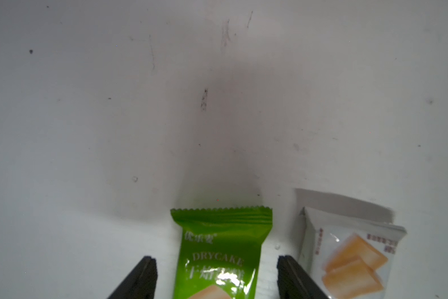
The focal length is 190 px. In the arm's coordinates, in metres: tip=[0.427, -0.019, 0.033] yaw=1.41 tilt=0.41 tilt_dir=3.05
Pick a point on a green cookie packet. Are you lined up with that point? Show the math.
Green cookie packet: at (225, 235)
Spot straight below the gripper: (218, 256)
Gap right in the image ≈ 0.003 m
Gap up in the image ≈ 0.011 m
Image right, in the arm's axes = (cos(yaw), sin(yaw)) = (cos(1.41), sin(1.41)) = (0.160, 0.987)
Image up, in the arm's axes = (-sin(yaw), cos(yaw)) = (-0.987, 0.160)
Move = gap right · image right + gap up · image up = 0.003 · (0.160, 0.987) + 0.011 · (-0.987, 0.160) = (-0.010, 0.005) m
Goal = tip + move = (0.427, -0.019) + (-0.010, 0.005) = (0.417, -0.014) m
Length of the move = √((-0.010)² + 0.005²) = 0.011 m
Lined up (within 0.02 m)? 0.011 < 0.02, so yes
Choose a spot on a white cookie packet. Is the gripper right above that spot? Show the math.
White cookie packet: at (348, 252)
Spot straight below the gripper: (218, 256)
Gap right in the image ≈ 0.066 m
Gap up in the image ≈ 0.004 m
Image right, in the arm's axes = (cos(yaw), sin(yaw)) = (cos(1.41), sin(1.41)) = (0.160, 0.987)
Image up, in the arm's axes = (-sin(yaw), cos(yaw)) = (-0.987, 0.160)
Move = gap right · image right + gap up · image up = 0.066 · (0.160, 0.987) + 0.004 · (-0.987, 0.160) = (0.007, 0.066) m
Goal = tip + move = (0.427, -0.019) + (0.007, 0.066) = (0.434, 0.047) m
Length of the move = √(0.007² + 0.066²) = 0.066 m
Lined up (within 0.02 m)? 0.066 ≥ 0.02, so no
